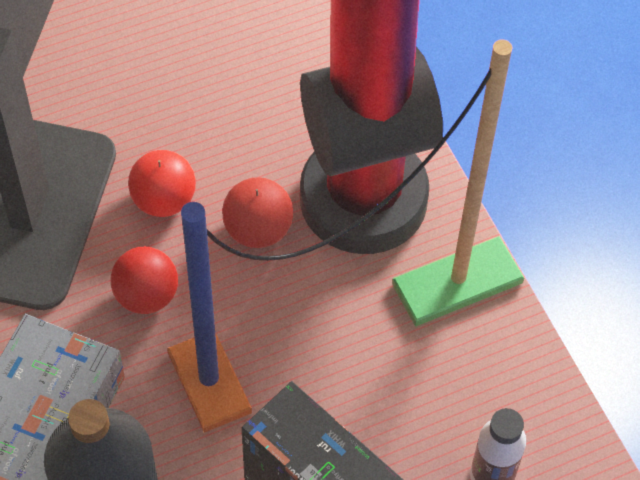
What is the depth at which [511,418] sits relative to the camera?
1.432 m

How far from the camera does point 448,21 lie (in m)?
2.869

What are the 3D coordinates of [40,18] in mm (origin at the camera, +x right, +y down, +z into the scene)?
(-284, -225, 1614)

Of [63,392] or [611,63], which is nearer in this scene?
[63,392]

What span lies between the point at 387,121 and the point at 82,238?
14.23 inches

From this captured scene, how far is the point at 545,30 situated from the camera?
2862 mm

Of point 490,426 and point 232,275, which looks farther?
point 232,275

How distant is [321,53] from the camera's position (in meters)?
1.789

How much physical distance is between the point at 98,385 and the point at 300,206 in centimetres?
31.0

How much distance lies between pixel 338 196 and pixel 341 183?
0.093 feet

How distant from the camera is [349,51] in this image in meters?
1.425

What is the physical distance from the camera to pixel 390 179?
159.5 cm

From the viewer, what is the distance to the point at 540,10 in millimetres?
2886

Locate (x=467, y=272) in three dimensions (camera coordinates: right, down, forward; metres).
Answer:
(0.150, 0.033, 1.615)

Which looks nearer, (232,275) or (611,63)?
(232,275)

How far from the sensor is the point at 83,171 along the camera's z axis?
1.691 m

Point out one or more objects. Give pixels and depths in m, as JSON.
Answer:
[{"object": "bottle", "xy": [499, 447], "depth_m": 1.440}]

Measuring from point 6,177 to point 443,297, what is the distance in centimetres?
45.4
